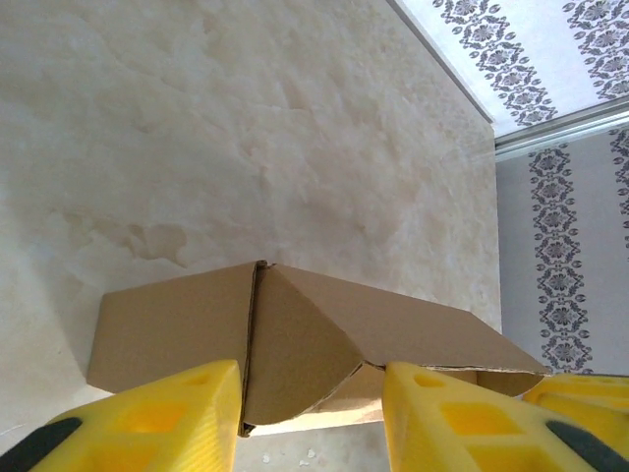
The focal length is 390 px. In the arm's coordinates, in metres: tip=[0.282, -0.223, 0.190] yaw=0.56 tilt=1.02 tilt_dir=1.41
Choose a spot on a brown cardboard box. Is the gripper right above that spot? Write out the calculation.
Brown cardboard box: at (313, 338)
Going straight down, the gripper lands at: (76, 350)
Offset right in the picture: about 0.013 m
Offset up in the picture: about 0.010 m
Picture right, in the arm's axes = (cos(yaw), sin(yaw)) = (cos(0.56), sin(0.56)) = (0.847, 0.531)
Picture up, in the arm's axes = (-sin(yaw), cos(yaw)) = (-0.531, 0.847)
Move = offset right * picture right + offset up * picture up = 0.013 * (0.847, 0.531) + 0.010 * (-0.531, 0.847) = (0.006, 0.015) m
New position = tip + move = (0.282, -0.223) + (0.006, 0.015) = (0.288, -0.208) m
Length of the move = sqrt(0.006^2 + 0.015^2) = 0.016 m
Lined up (within 0.02 m)? 0.016 < 0.02, so yes
